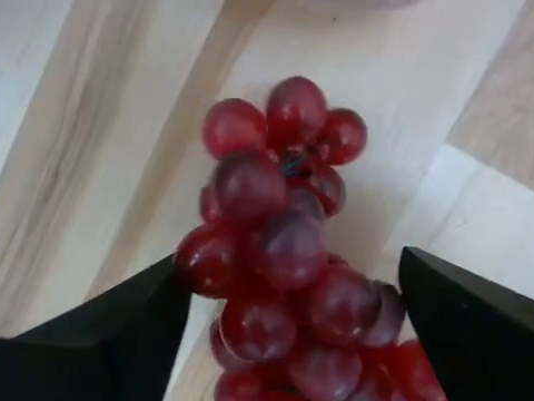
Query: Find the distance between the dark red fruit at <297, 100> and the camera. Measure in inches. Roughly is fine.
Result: 4 inches
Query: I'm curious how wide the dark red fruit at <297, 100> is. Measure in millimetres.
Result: 17 millimetres
